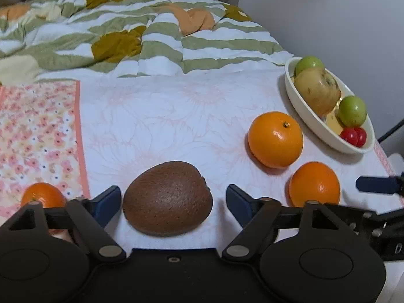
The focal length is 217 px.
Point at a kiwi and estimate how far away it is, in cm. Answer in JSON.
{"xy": [168, 198], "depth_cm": 13.7}
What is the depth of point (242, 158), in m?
0.210
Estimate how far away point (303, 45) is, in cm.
84.1
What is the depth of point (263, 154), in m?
0.190
